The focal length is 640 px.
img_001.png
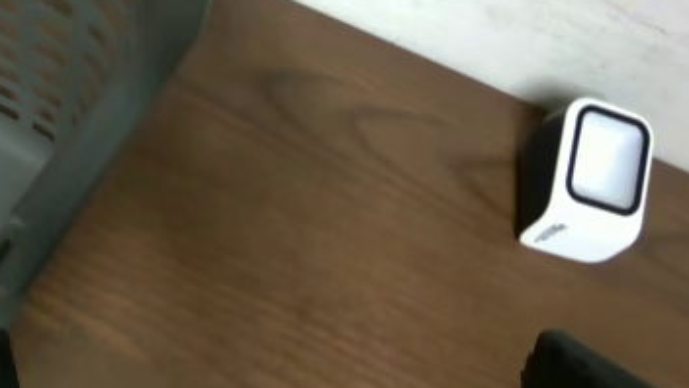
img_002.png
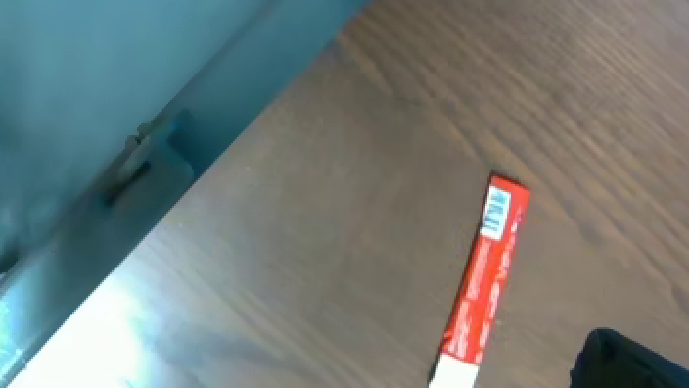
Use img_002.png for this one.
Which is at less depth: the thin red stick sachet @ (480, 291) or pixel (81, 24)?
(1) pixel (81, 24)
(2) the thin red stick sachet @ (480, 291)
(1)
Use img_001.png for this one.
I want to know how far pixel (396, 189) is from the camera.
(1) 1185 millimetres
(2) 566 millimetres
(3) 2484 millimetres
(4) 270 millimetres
(2)
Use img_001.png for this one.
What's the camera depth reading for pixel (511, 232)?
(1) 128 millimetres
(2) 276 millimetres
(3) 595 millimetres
(3)
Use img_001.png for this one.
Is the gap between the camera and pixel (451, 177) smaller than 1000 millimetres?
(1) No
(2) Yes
(2)
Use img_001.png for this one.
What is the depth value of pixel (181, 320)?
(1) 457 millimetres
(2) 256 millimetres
(1)
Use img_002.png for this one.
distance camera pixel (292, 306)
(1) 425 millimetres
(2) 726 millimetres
(1)
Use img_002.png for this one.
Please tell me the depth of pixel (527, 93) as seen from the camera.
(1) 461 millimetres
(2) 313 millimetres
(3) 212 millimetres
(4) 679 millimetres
(1)
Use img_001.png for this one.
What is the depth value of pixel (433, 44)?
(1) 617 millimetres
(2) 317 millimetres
(1)
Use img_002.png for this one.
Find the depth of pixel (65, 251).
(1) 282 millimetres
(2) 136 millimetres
(2)
